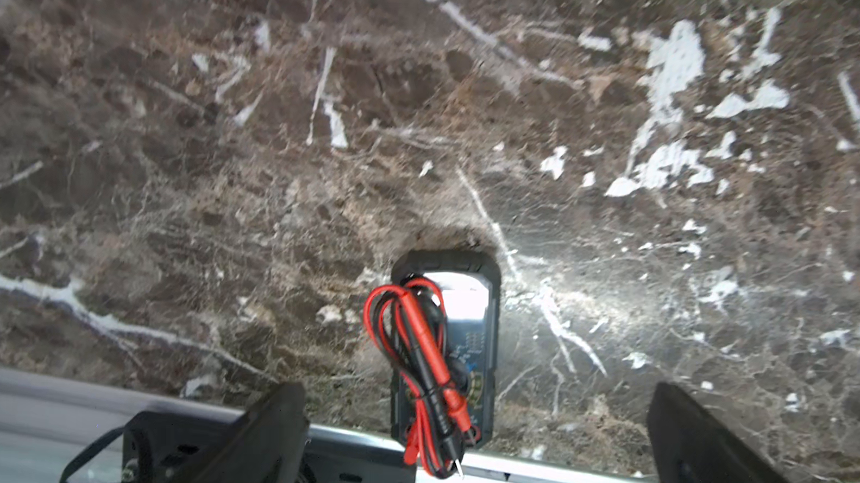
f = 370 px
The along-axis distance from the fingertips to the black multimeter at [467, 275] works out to 105mm.
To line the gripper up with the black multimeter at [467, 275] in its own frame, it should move 5mm to the left and 44mm down.
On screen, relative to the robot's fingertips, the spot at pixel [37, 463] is lower.
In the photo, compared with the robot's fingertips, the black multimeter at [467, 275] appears higher.
